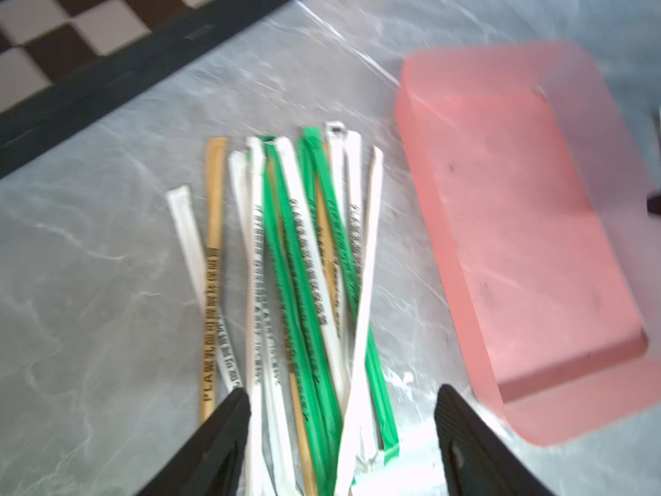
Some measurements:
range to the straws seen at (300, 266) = 208 mm
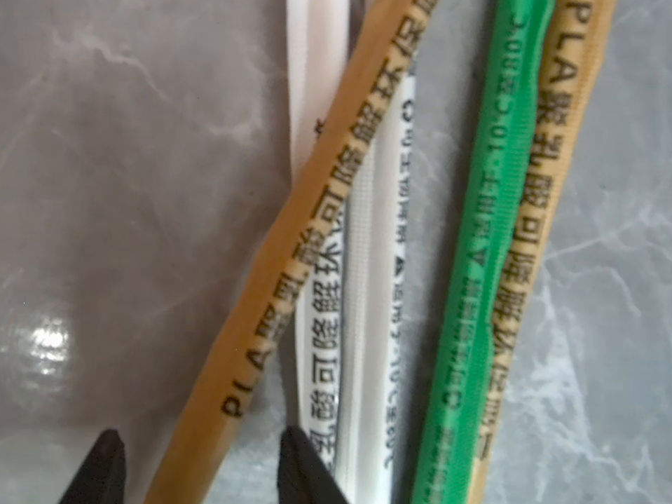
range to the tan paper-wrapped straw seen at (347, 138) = 86 mm
